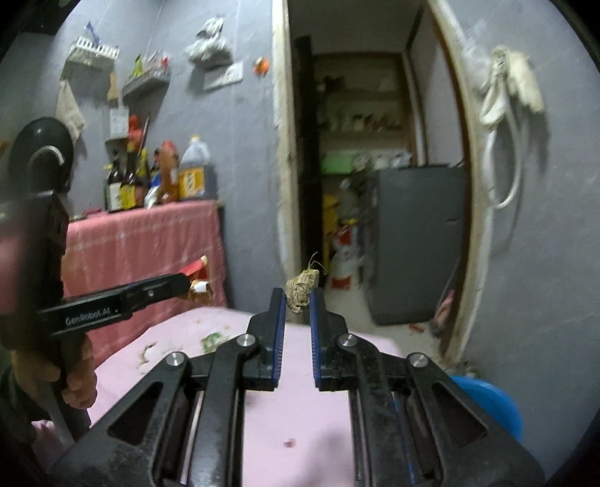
(1) The spot at x=445, y=264 is how far from the camera, in cm?
Solution: 100.7
(2) depth from camera for the spot at x=341, y=141
Answer in cm.
Solution: 186.1
(3) How far does the spot at x=204, y=292 lie from the point of view of this shot, in cm?
Solution: 18.1
(4) depth from camera for the spot at x=381, y=231
Answer in cm.
Solution: 104.0
(5) Estimate the true distance between the spot at x=445, y=264 and the spot at x=381, y=231. Answer in cm.
Solution: 40.7
